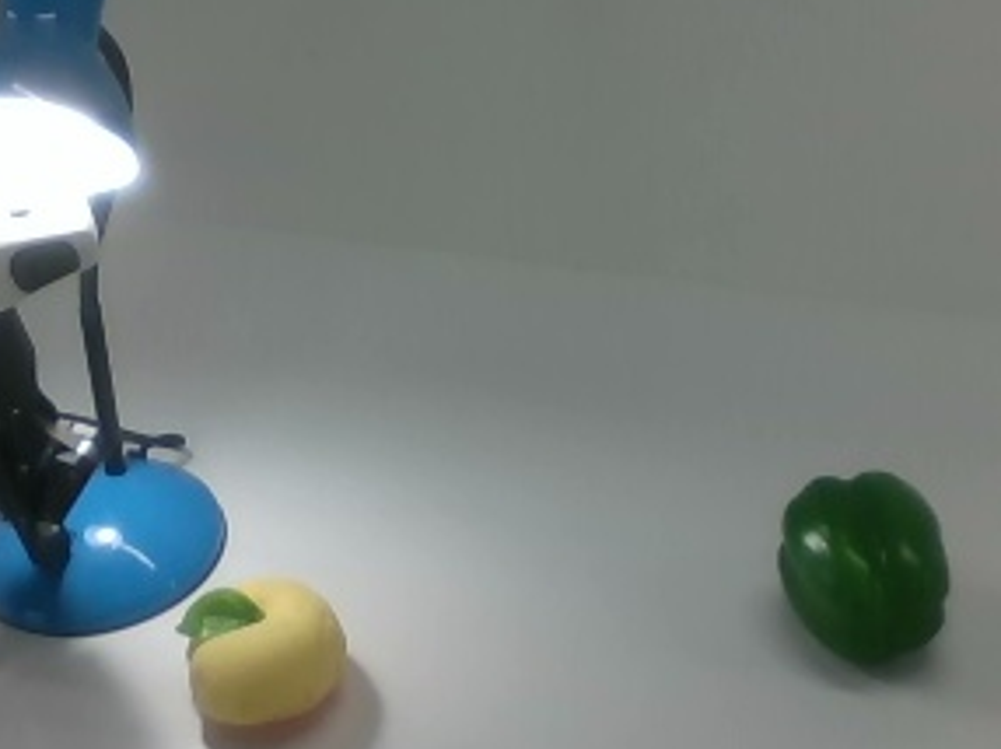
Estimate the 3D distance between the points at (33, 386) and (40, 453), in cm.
3.6
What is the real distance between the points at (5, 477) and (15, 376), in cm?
6.6
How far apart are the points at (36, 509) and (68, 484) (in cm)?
4.5
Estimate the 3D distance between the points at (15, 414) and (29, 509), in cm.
7.3
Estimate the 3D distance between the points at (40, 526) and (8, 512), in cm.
1.8
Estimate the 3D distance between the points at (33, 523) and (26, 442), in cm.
6.6
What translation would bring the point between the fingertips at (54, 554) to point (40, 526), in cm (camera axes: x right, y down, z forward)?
-0.3, -1.7, -2.9
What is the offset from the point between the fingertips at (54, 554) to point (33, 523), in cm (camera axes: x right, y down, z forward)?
-0.6, -2.0, -3.9
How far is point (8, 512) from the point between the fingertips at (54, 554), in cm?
4.8
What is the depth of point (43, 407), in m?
1.033
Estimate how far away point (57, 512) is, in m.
1.063
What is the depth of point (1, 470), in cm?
104.8
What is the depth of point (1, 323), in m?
0.996
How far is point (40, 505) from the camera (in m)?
1.077
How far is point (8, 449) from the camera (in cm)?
104.2
